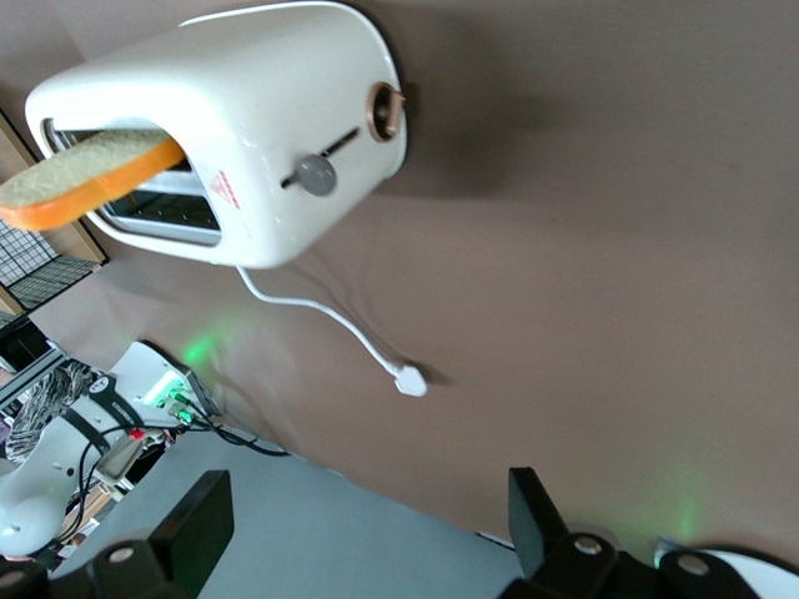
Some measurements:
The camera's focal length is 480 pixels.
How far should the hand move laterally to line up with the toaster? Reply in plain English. The lateral offset of the toaster from the gripper fingertips is 59 millimeters to the left.
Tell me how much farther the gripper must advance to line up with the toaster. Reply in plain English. In the gripper's forward direction, the gap from the tips to the toaster measures 124 millimeters.
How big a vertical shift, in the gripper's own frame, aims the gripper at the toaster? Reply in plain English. From the hand camera's perspective, the toaster is offset from the gripper centerline by 149 millimeters up.
